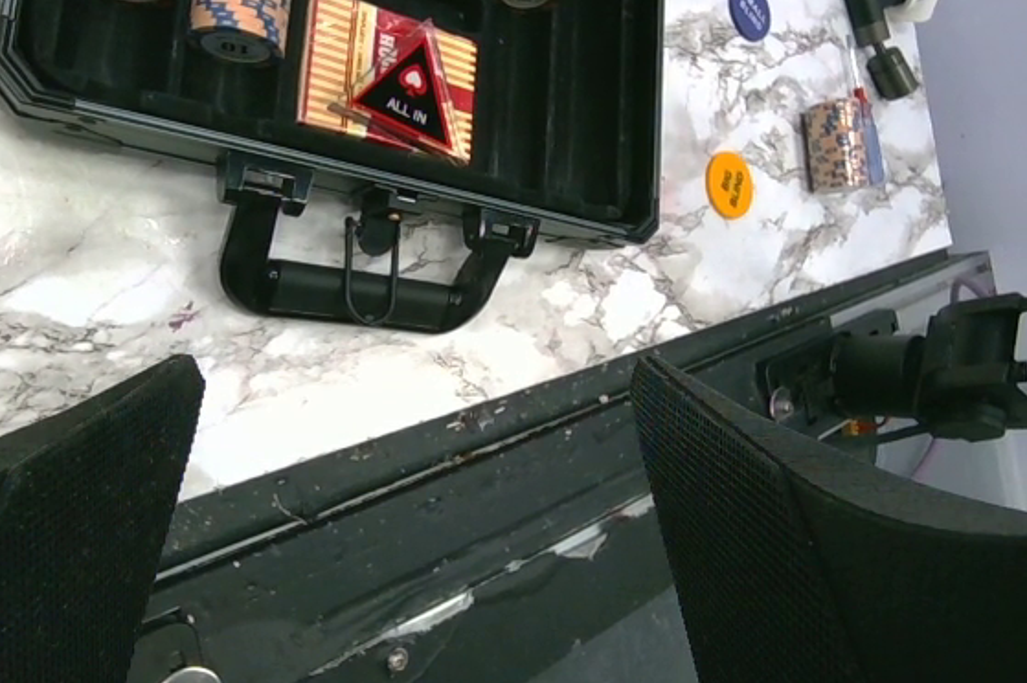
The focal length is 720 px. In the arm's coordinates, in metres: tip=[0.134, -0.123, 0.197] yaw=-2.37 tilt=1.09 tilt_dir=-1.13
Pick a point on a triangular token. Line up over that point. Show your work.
Triangular token: pixel (408, 98)
Going straight down, the gripper lands at: (192, 370)
Offset right in the picture: about 0.083 m
Offset up in the picture: about 0.126 m
Picture right, in the arm's axes = (cos(yaw), sin(yaw)) = (cos(-2.37), sin(-2.37)) = (-0.717, -0.697)
Picture up, in the arm's axes = (-sin(yaw), cos(yaw)) = (0.697, -0.717)
Move = offset right * picture right + offset up * picture up = 0.083 * (-0.717, -0.697) + 0.126 * (0.697, -0.717) = (0.028, -0.148) m
Goal = tip + move = (0.134, -0.123) + (0.028, -0.148) = (0.162, -0.271) m
Distance to move = sqrt(0.028^2 + (-0.148)^2) = 0.151 m
Already lined up (within 0.02 m)? 0.151 >= 0.02, so no
